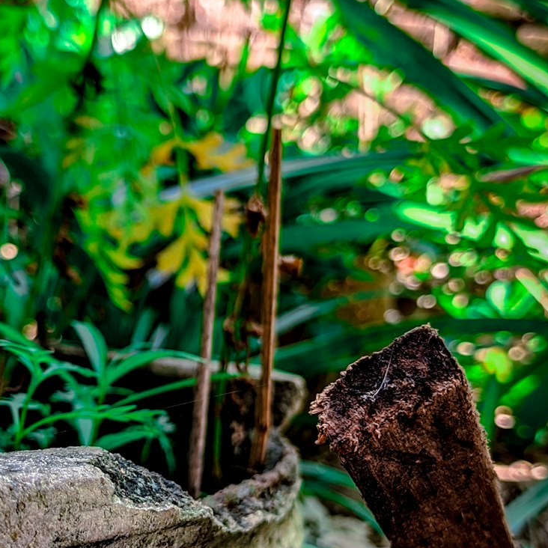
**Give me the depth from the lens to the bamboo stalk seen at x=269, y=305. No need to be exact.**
Approximately 35 cm.

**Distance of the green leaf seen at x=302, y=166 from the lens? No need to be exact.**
53 cm or so.

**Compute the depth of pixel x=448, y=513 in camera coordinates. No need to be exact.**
It's about 30 cm away.

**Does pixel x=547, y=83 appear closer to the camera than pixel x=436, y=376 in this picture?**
No

